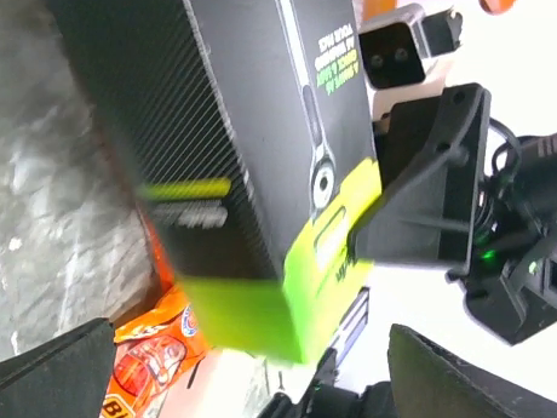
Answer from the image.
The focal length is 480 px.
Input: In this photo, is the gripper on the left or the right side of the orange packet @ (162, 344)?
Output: right
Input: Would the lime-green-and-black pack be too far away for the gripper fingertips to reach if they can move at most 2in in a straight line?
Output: yep
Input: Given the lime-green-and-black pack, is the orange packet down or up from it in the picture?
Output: down
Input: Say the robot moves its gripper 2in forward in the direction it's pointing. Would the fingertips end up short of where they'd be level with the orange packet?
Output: yep
